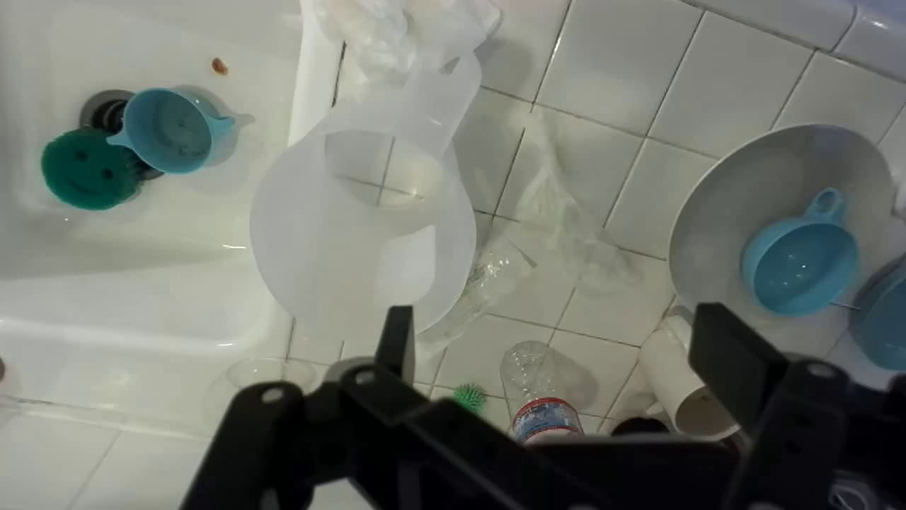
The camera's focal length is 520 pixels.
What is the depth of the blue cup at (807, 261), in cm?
56.3
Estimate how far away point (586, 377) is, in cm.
62.2
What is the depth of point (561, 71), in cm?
48.2
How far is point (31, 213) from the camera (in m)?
0.671
